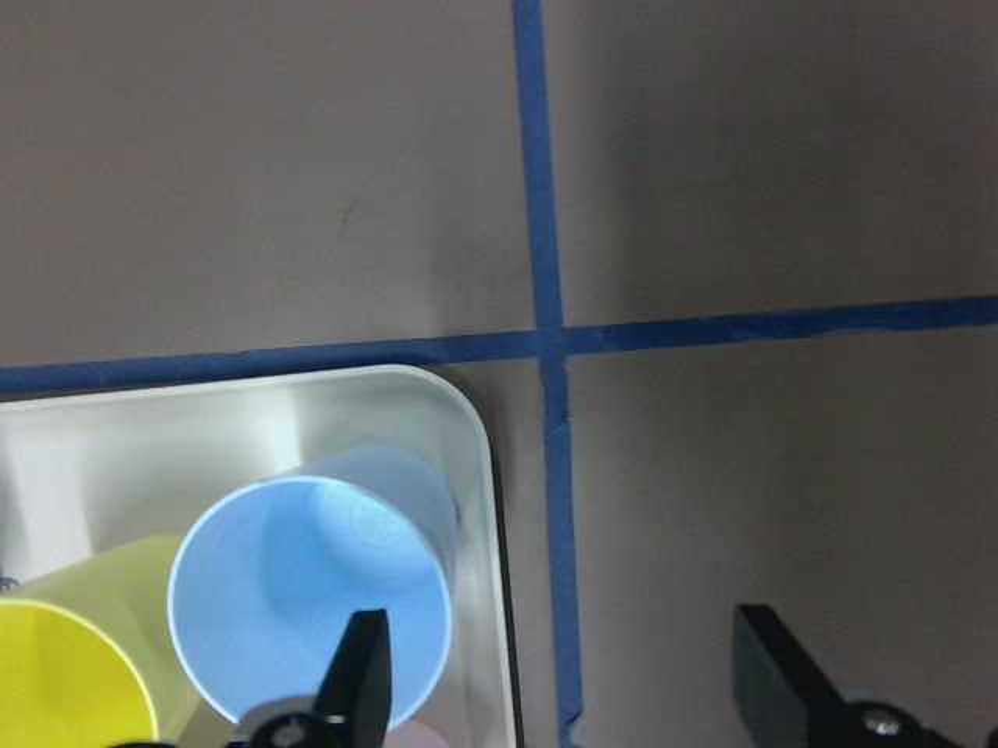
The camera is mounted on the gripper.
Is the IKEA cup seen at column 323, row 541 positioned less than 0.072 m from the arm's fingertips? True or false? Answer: false
